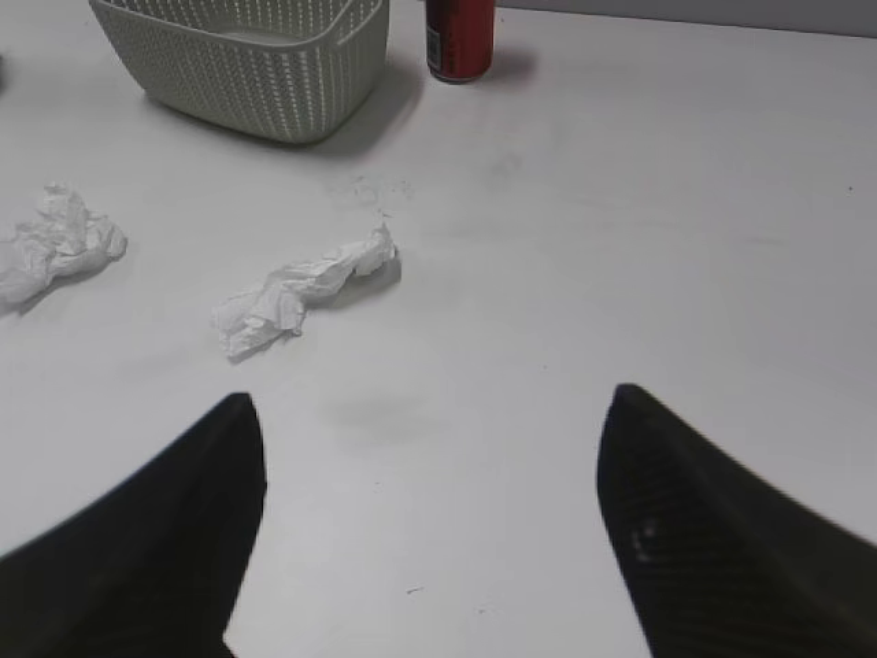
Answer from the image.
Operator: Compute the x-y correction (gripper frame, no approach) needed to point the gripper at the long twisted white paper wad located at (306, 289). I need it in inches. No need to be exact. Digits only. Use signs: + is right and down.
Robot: (-3, 3)
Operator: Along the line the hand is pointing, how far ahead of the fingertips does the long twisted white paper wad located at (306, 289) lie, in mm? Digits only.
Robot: 270
